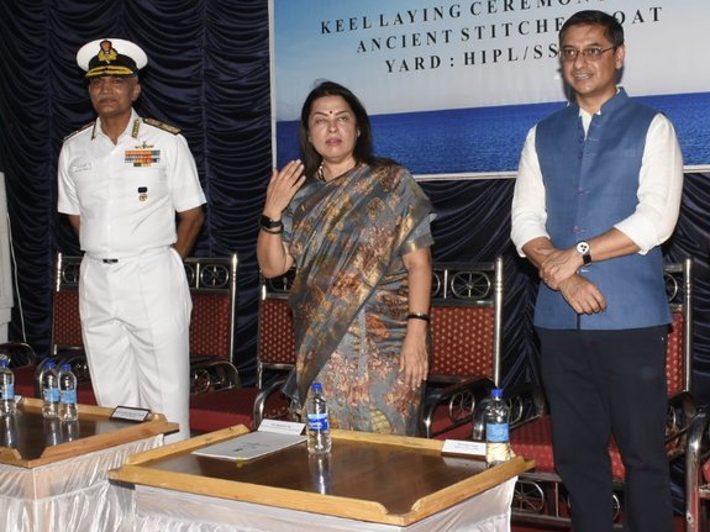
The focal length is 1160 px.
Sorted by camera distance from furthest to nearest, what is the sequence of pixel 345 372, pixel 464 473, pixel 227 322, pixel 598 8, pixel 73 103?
pixel 73 103
pixel 227 322
pixel 598 8
pixel 345 372
pixel 464 473

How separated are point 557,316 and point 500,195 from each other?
4.90ft

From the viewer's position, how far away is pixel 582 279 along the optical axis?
3.07 metres

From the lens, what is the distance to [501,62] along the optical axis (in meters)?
4.52

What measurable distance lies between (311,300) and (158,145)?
130 centimetres

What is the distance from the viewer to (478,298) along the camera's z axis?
452 centimetres

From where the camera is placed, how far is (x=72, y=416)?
3.94 metres

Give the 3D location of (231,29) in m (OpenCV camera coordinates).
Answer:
(-0.57, -1.10, 5.38)

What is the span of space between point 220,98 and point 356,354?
2463mm

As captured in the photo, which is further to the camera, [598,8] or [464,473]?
[598,8]

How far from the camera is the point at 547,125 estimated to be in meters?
3.29

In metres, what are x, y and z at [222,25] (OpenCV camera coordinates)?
(-0.61, -1.12, 5.41)

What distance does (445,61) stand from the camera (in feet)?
15.3

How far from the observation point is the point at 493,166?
180 inches

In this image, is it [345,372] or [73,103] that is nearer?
[345,372]

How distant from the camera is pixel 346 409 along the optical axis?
334 centimetres

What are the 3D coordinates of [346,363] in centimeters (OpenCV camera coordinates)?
(-2, 28, 331)

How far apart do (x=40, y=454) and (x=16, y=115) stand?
330cm

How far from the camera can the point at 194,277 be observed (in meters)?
5.37

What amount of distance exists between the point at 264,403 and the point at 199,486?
1.64 metres

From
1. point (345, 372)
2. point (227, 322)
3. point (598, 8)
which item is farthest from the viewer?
point (227, 322)

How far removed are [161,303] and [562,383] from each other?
1.68 m
